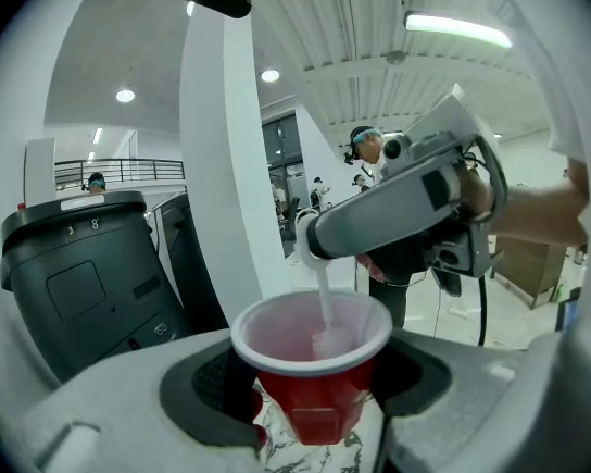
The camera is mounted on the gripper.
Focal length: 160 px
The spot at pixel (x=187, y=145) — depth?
50.3 centimeters.
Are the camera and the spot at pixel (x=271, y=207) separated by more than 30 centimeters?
Yes.
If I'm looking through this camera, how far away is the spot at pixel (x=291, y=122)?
473.3 centimeters.
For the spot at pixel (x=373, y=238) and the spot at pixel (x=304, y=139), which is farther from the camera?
The spot at pixel (x=304, y=139).
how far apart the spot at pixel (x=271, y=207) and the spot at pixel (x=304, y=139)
481.3 centimeters.
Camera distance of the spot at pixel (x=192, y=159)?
50.5 centimeters.
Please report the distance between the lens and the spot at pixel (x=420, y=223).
6.9 centimeters.
